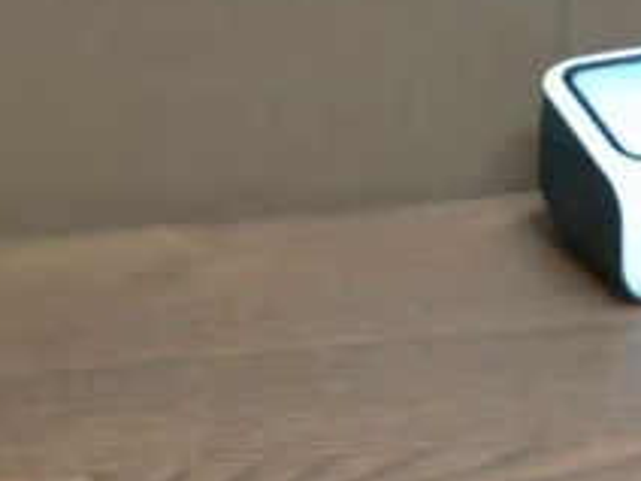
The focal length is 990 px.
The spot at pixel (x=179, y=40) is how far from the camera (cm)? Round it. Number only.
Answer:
59
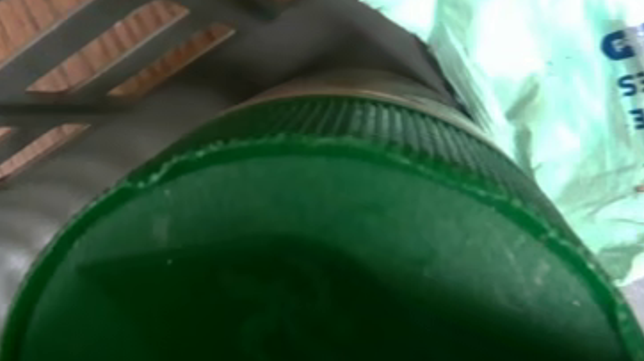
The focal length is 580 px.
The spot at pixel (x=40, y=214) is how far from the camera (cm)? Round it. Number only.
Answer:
14
